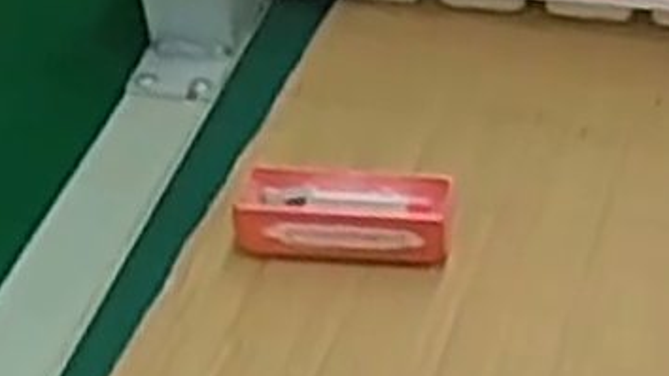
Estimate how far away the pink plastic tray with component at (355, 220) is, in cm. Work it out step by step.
Edge pixels: (232, 209), (450, 222)
Physical size ≈ 8.2 cm
Size in pixels = √((450 − 232)² + (222 − 209)²) = 218 px
Focal length ≈ 1440 px
Distance = focal length × physical size / size in pixels = 1440 × 8.2 / 218 = 54.2 cm
